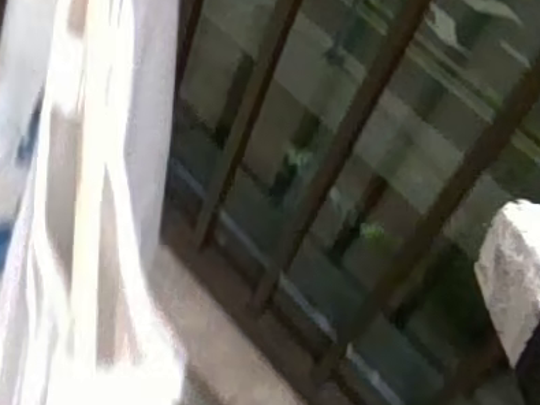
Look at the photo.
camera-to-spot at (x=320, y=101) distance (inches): 40
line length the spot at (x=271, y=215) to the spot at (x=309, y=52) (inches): 9
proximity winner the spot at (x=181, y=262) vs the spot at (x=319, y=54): spot at (x=319, y=54)
